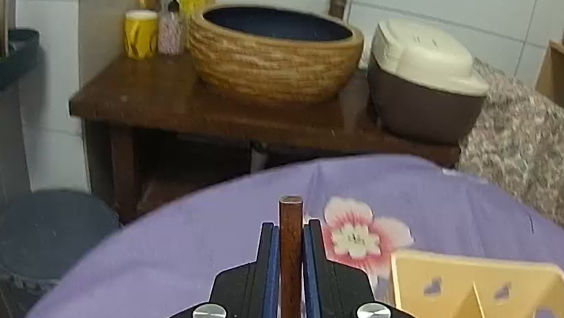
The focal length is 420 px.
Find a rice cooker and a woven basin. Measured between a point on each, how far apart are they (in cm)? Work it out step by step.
Rice cooker: at (428, 93), depth ≈ 71.4 cm
Woven basin: at (254, 52), depth ≈ 73.9 cm
Gap across the image ≈ 31.7 cm
Depth gap = 73.9 - 71.4 = 2.5 cm
Straight-line distance = √(gap across the image² + depth gap²) = √(31.7² + 2.5²) = 31.8 cm
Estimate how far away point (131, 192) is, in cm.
84.7
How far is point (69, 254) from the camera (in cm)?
69.6
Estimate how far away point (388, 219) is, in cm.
53.7
